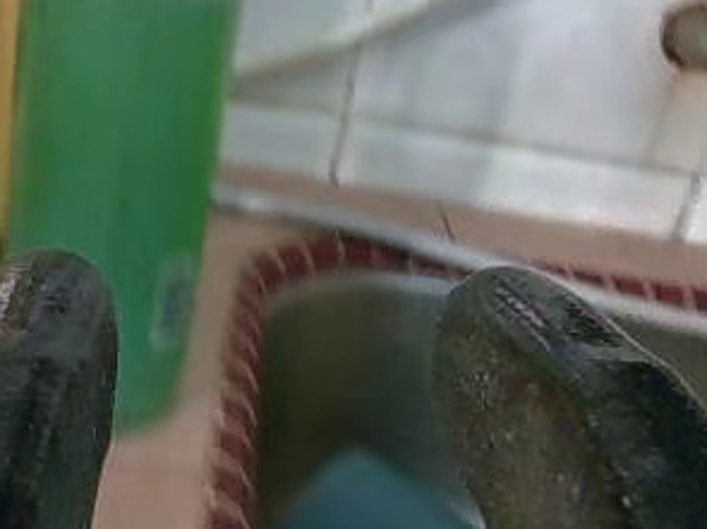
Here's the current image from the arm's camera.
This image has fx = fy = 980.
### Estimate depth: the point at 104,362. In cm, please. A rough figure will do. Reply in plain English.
Its depth is about 9 cm.

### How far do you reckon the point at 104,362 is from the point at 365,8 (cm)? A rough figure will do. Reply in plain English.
Somewhere around 43 cm.

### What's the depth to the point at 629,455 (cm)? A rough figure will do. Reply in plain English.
The camera is 7 cm from the point at 629,455.

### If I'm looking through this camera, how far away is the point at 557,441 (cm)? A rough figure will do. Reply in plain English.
I'd estimate 8 cm.

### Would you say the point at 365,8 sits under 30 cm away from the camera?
no

